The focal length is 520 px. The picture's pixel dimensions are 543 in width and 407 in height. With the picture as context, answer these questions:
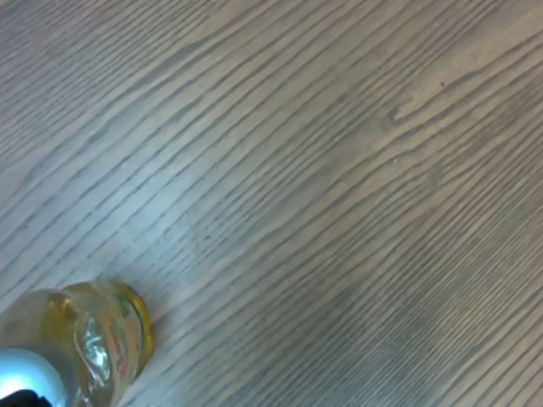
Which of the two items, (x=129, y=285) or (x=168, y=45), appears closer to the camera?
(x=129, y=285)

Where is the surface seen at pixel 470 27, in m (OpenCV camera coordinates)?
(0.148, -0.130, 0.374)

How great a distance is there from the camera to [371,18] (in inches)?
14.42

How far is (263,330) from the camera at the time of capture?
332 mm

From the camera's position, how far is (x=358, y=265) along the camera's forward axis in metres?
0.343

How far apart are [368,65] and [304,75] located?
4.6 centimetres

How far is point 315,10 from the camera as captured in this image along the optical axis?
36.2 cm

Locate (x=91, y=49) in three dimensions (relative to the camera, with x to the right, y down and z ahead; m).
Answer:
(-0.113, -0.097, 0.342)

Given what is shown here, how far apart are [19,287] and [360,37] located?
275 millimetres

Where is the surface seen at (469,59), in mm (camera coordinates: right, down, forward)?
(146, -106, 371)

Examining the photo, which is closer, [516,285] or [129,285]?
[129,285]

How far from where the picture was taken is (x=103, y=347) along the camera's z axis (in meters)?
0.230

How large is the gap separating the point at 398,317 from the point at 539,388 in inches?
4.71

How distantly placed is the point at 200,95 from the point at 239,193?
0.227 ft

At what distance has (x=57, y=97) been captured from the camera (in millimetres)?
337

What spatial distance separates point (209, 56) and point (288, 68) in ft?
0.174

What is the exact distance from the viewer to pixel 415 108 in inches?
14.25

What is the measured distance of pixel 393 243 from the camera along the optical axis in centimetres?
34.8

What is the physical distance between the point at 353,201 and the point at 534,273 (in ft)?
0.477

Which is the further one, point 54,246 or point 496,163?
point 496,163

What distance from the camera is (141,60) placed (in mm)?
345
